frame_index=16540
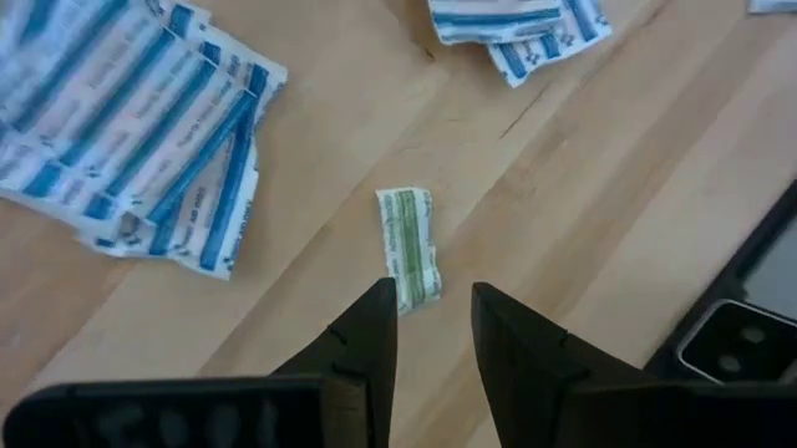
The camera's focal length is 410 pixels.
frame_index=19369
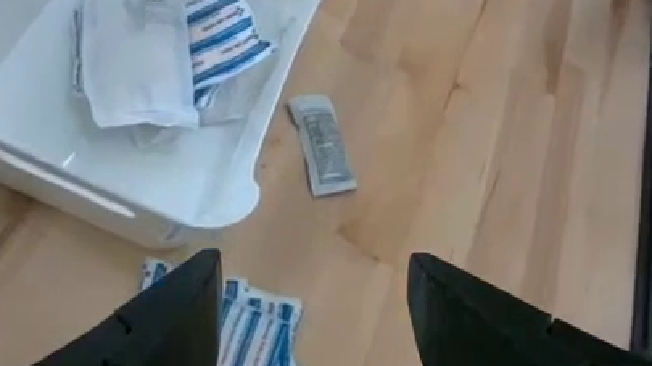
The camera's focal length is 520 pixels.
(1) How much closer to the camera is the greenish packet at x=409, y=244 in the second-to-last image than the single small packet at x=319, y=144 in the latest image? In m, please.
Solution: 0.14 metres
